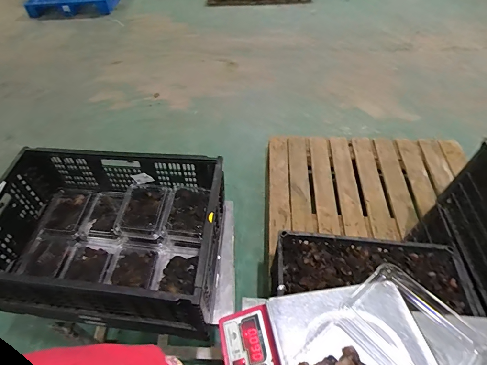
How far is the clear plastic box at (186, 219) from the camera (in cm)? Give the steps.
Edge pixels: (195, 187), (180, 241)
Actual size ≈ 16.1 cm
Apparent size = √((195 − 180)² + (241 − 187)²) = 56 px
Focal length ≈ 320 px
Depth = focal length × actual size ÷ apparent size = 320 × 16.1 ÷ 56 = 92.0 cm
